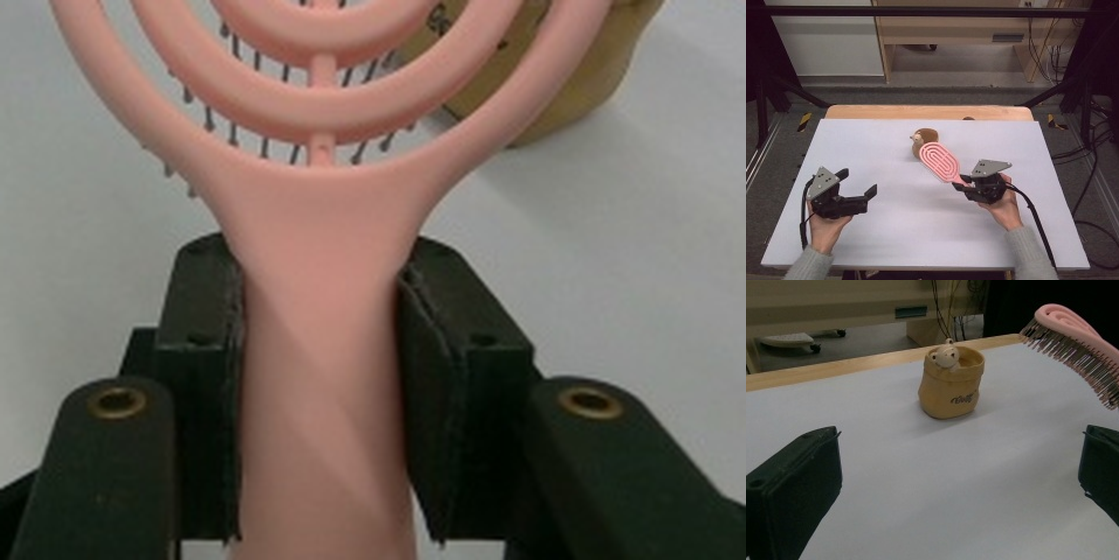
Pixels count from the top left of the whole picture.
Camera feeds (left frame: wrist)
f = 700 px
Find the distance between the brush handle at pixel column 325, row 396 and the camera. About 7.6 centimetres.
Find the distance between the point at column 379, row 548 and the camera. About 7.7 centimetres.
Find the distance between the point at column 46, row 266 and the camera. About 19.5 centimetres.
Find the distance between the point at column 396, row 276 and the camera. About 8.0 centimetres.
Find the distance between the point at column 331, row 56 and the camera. About 7.5 centimetres.
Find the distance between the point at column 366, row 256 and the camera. About 7.8 centimetres.
